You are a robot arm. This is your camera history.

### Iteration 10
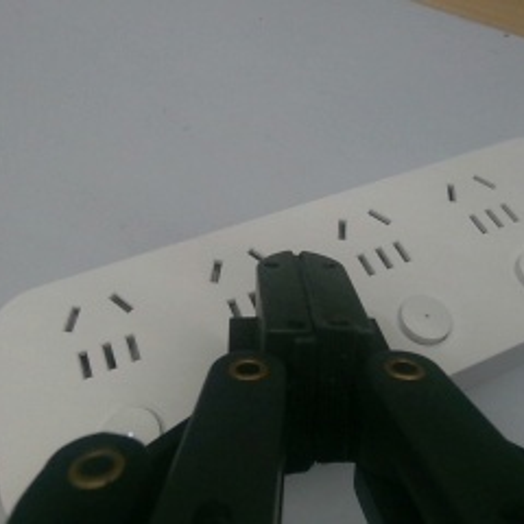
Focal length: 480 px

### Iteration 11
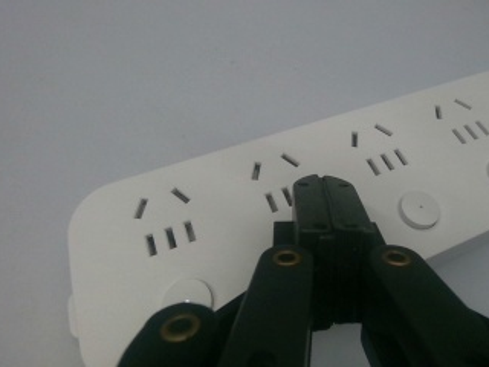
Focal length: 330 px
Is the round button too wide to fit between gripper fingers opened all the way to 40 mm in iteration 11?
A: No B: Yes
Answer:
A
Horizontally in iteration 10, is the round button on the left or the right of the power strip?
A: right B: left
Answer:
A
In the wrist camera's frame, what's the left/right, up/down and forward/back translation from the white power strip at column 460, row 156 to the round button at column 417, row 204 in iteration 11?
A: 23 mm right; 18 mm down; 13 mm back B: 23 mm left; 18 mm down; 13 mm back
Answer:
B
